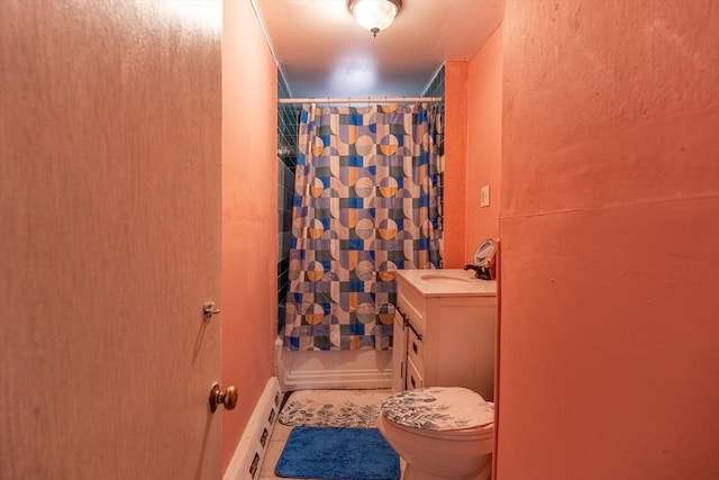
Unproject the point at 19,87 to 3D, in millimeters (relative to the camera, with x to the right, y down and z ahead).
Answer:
(-285, -128, 286)

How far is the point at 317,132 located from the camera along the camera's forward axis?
7.70 ft

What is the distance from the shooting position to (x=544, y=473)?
60 cm

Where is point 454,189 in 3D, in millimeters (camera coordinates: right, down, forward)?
(644, -343, 2312)

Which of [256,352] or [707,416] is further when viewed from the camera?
[256,352]

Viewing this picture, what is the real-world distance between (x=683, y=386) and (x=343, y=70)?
8.23 feet

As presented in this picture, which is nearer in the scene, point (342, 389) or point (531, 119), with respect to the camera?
point (531, 119)

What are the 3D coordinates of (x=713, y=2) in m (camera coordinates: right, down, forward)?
(0.34, -0.23, 0.33)

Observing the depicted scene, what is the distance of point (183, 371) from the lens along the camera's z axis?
0.58 meters

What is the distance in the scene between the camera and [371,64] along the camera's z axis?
2.34m

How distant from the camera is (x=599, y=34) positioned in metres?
0.48

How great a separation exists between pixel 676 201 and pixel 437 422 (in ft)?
3.30

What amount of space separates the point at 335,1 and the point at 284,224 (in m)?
1.43

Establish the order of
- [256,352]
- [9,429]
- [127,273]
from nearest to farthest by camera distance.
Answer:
[9,429]
[127,273]
[256,352]

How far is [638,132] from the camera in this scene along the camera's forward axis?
0.41 meters

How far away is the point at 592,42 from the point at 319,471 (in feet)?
6.09

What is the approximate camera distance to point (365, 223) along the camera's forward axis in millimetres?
2361

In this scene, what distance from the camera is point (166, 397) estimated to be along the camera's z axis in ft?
1.72

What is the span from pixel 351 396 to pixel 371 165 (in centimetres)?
159

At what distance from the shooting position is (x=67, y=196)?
336 millimetres

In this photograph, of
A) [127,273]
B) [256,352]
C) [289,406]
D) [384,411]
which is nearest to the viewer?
[127,273]

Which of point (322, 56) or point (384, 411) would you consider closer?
point (384, 411)

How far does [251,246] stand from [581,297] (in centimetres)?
144
